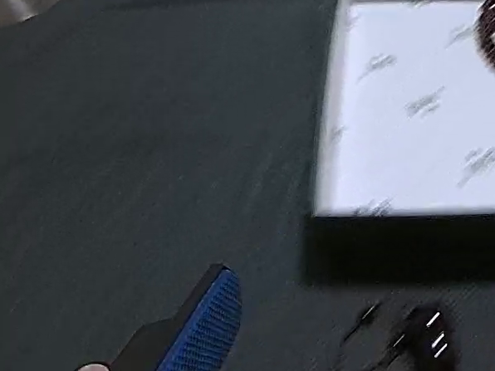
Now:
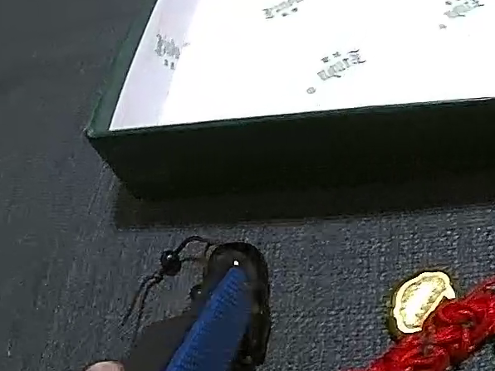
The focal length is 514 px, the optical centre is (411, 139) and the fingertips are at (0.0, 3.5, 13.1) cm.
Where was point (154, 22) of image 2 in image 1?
[328, 111]
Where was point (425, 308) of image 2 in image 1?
out of view
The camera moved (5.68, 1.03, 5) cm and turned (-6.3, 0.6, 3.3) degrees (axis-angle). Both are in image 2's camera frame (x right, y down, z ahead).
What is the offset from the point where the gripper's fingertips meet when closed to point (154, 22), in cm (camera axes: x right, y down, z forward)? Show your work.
Match in image 1: (328, 111)
Lens distortion: too large to triangulate
Depth by eye: about 17.6 cm
Right of the camera: about -9.9 cm
Down from the camera: about -4.5 cm
Offset = (right, down, depth) - fingertips = (-9.9, -4.5, 17.6) - (0.0, 3.5, 13.1) = (-9.9, -8.0, 4.5) cm
Between the fingers? no
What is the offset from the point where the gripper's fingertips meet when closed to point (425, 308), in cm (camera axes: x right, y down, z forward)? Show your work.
Match in image 1: out of view, so can't triangulate
Depth by eye: about 12.6 cm
Right of the camera: about 0.4 cm
Down from the camera: about 4.3 cm
Offset = (right, down, depth) - fingertips = (0.4, 4.3, 12.6) - (0.0, 3.5, 13.1) = (0.4, 0.8, -0.5) cm
Between the fingers? yes
